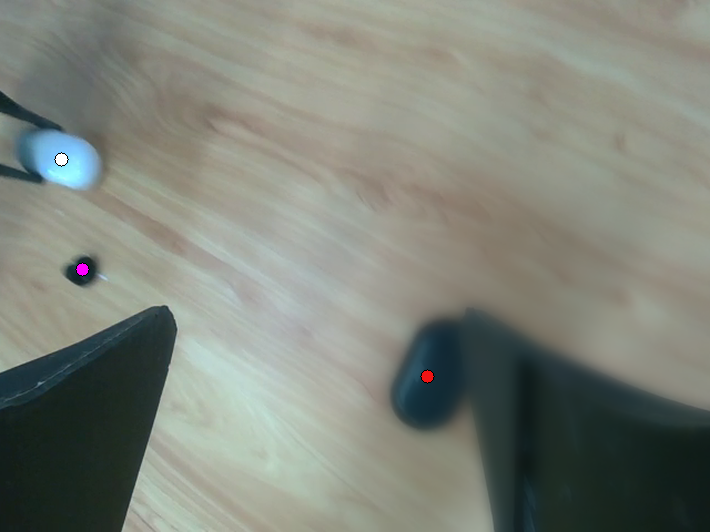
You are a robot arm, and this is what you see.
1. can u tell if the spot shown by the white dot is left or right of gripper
left
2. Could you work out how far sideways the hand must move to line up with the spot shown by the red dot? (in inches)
2.4 in to the right
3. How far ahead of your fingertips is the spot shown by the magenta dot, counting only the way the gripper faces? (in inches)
around 5.9 in
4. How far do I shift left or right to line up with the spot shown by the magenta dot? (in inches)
7.3 in to the left
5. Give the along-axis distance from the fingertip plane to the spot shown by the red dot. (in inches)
around 1.5 in
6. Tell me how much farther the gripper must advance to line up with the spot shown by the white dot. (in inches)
around 7.9 in
